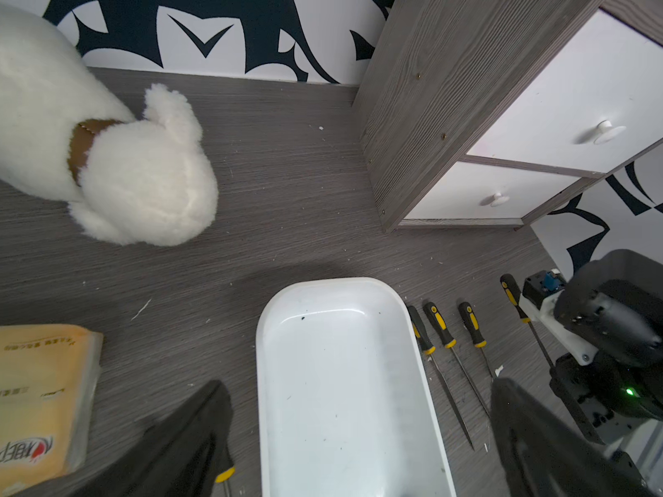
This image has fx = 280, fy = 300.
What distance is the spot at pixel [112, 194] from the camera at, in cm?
24.6 centimetres
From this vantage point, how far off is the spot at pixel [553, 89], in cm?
23.2 centimetres
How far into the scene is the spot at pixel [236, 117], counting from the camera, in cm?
44.5 centimetres
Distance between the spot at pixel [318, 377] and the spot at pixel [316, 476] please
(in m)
0.081 metres
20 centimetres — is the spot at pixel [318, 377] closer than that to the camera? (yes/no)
no
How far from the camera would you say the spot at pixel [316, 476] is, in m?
0.275 metres
